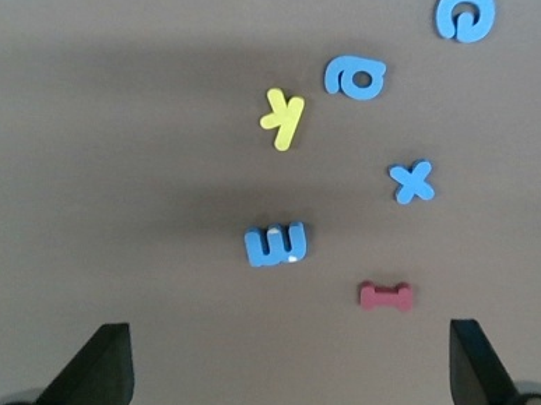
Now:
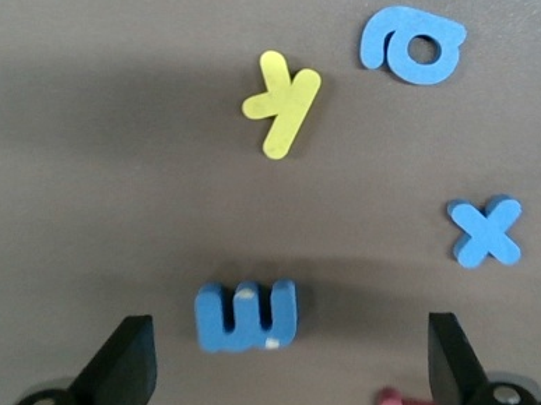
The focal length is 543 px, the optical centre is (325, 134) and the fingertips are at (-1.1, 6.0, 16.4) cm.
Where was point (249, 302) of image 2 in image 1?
[277, 235]
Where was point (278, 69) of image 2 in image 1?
[279, 98]
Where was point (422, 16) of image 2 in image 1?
[359, 60]
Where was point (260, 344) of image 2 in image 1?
[285, 259]
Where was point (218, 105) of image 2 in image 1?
[246, 121]
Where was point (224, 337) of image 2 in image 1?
[264, 257]
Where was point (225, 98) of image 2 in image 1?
[249, 117]
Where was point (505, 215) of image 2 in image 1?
[422, 171]
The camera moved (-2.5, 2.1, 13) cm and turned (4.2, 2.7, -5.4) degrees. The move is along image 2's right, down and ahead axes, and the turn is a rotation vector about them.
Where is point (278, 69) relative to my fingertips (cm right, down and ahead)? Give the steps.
Match in image 1: (279, 98)
Lens distortion: small
Corrected for the turn = (279, 98) rotated by (-4.2, -2.7, 5.4) degrees = (255, 132)
Parallax in y = 132 − 69 = 63 px
Pixels from centre = 132 − 134 = -2 px
Depth = (focal length × move down − pixels from centre × move ahead) ÷ parallax = (543 × 2.1 − (-2) × 13) ÷ 63 = (1140.3 − (-26)) ÷ 63 = 1166.3 ÷ 63 = 18.5 cm
Right of the camera = (x − centre x) × depth ÷ focal length = (278 − 325) × 18.5 ÷ 543 = -1.6 cm
Down from the camera = (y − centre y) × depth ÷ focal length = (69 − 134) × 18.5 ÷ 543 = -2.2 cm
From the fingertips = (right, down, depth) − fingertips = (-1.6, -2.2, 18.5) − (-1.1, 6.0, 16.4) = (-0.5, -8.2, 2.1) cm
Would the fingertips close on that exact spot? no
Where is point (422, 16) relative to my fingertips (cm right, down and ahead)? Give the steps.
Match in image 1: (359, 60)
Lens distortion: small
Corrected for the turn = (359, 60) rotated by (-4.2, -2.7, 5.4) degrees = (338, 103)
Parallax in y = 103 − 16 = 87 px
Pixels from centre = 103 − 134 = -31 px
Depth = (focal length × move down − pixels from centre × move ahead) ÷ parallax = (543 × 2.1 − (-31) × 13) ÷ 87 = (1140.3 − (-403)) ÷ 87 = 1543.3 ÷ 87 = 17.7 cm
Right of the camera = (x − centre x) × depth ÷ focal length = (422 − 325) × 17.7 ÷ 543 = 3.2 cm
Down from the camera = (y − centre y) × depth ÷ focal length = (16 − 134) × 17.7 ÷ 543 = -3.8 cm
From the fingertips = (right, down, depth) − fingertips = (3.2, -3.8, 17.7) − (-1.1, 6.0, 16.4) = (4.3, -9.8, 1.3) cm
Would the fingertips close on that exact spot? no
